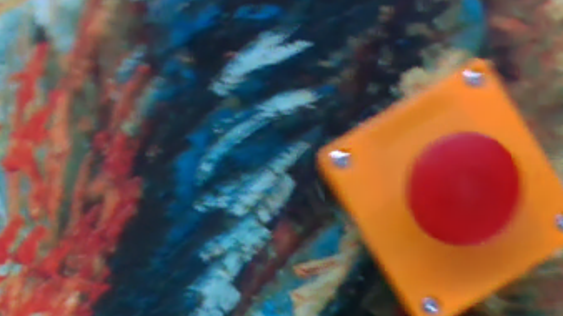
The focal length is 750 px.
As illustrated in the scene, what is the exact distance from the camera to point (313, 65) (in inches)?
13.52

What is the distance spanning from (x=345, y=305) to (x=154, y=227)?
92 mm

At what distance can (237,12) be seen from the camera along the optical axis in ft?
1.140

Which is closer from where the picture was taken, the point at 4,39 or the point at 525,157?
the point at 525,157

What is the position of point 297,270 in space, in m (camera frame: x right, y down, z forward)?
(0.007, 0.050, 0.333)

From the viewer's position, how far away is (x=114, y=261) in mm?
337

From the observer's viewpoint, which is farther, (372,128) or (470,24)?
(470,24)

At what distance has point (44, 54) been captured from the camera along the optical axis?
0.348m

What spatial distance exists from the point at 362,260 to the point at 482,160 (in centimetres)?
9.9

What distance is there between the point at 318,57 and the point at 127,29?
0.087 metres

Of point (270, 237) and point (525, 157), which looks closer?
point (525, 157)

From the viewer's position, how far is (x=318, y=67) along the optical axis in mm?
343

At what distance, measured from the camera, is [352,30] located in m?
0.345

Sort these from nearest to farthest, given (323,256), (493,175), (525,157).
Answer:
(493,175) < (525,157) < (323,256)

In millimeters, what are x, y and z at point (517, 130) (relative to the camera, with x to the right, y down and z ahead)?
(87, -10, 273)

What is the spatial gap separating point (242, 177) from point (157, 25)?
78 millimetres

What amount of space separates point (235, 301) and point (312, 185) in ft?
0.204

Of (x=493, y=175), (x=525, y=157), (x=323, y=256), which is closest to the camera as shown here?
(x=493, y=175)

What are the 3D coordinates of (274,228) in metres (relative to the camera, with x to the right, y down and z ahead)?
(-0.003, 0.032, 0.336)

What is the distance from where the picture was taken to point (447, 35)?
13.49 inches

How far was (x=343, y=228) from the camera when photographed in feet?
1.099

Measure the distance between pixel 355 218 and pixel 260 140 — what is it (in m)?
0.082

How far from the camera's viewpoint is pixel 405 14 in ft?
1.131
